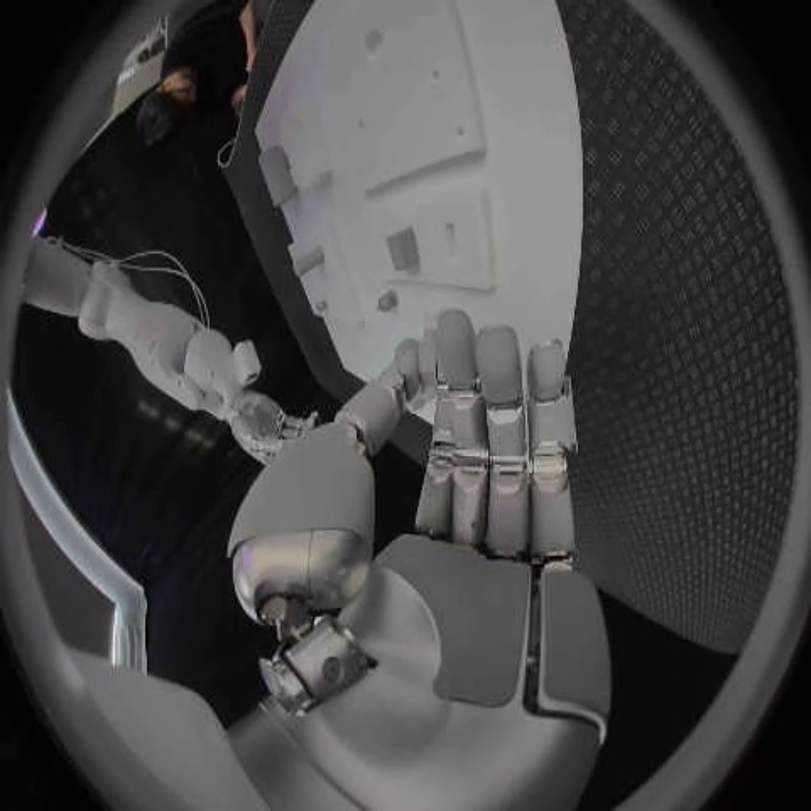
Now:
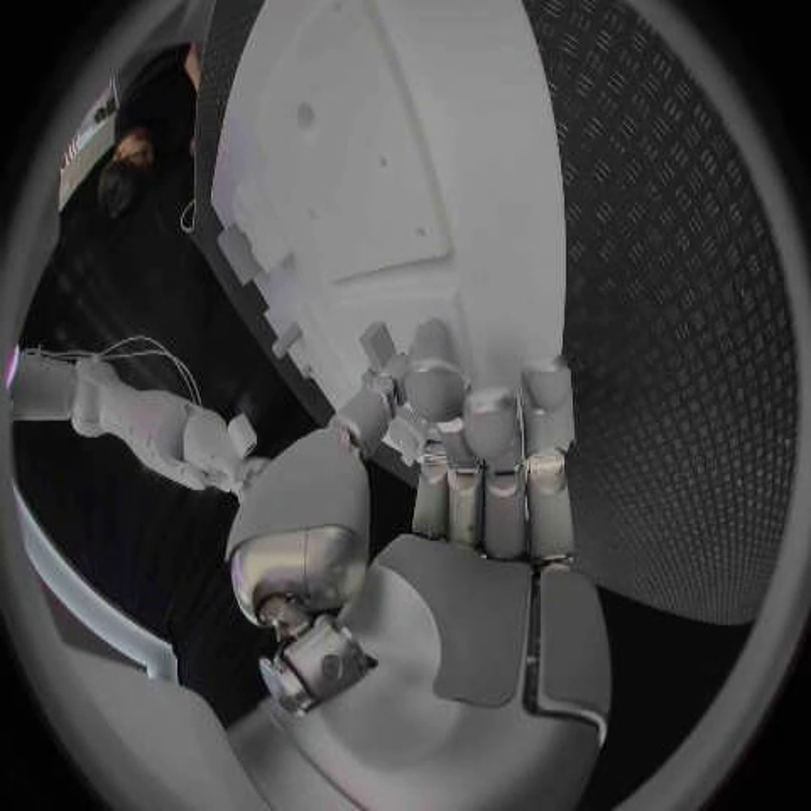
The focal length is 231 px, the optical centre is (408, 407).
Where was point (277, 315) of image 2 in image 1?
[301, 239]
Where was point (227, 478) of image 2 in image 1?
[223, 404]
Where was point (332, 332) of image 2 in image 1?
[354, 252]
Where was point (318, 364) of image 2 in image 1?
[332, 293]
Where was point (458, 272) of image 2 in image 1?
[488, 173]
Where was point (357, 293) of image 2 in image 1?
[389, 203]
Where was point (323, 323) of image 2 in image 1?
[347, 244]
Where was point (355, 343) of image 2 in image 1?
[377, 260]
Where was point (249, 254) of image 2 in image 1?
[286, 173]
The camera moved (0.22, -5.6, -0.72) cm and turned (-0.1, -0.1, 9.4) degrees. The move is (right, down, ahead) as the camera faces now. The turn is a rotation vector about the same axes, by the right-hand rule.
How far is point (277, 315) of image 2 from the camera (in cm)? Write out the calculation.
In image 1: (301, 239)
Lens distortion: too large to triangulate
Depth ≈ 27.2 cm
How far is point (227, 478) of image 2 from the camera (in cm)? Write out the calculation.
In image 1: (223, 404)
Lens distortion: too large to triangulate
Depth ≈ 31.3 cm
